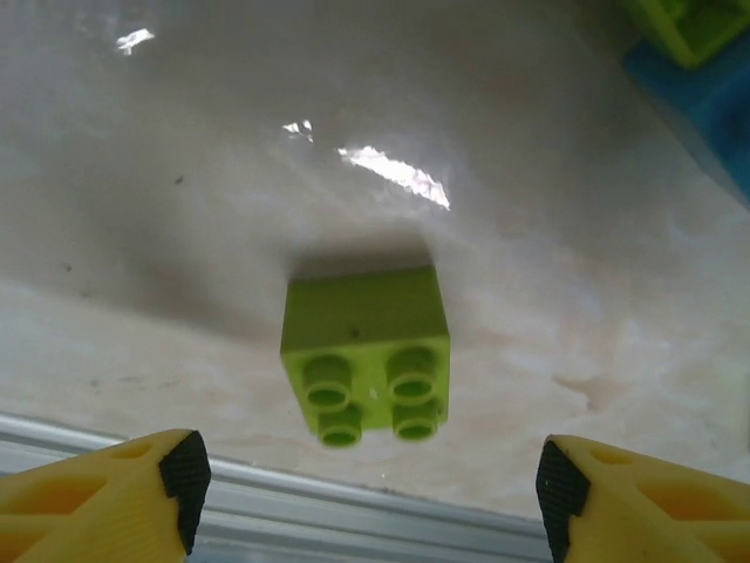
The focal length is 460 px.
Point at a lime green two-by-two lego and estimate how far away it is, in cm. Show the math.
Position in the image: (366, 352)
Edges: (285, 368), (448, 350)
Size in the image = sqrt((448 - 285)^2 + (368 - 350)^2) = 164 px
True size ≈ 3.1 cm
Distance = focal length * true size / size in the image = 460 * 3.1 / 164 = 8.7 cm
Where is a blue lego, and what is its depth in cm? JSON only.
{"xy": [715, 106], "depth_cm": 5.6}
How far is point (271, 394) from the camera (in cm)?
12.7
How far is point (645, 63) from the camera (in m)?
0.065
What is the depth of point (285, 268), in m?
0.095
